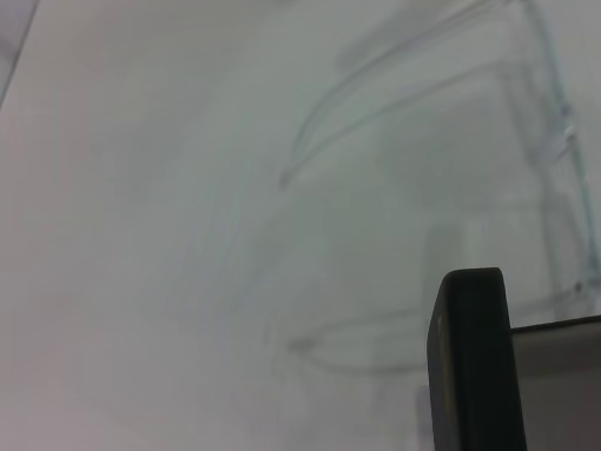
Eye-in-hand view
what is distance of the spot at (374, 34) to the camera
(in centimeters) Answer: 39.9 cm
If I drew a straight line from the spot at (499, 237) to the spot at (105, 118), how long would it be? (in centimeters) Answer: 26.6 cm
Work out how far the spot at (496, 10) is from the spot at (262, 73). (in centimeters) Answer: 13.6 cm
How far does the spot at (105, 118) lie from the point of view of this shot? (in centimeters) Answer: 46.1 cm
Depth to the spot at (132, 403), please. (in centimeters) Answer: 36.8 cm
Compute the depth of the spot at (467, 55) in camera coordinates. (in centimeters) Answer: 36.7 cm
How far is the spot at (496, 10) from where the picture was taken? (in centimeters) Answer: 37.0 cm
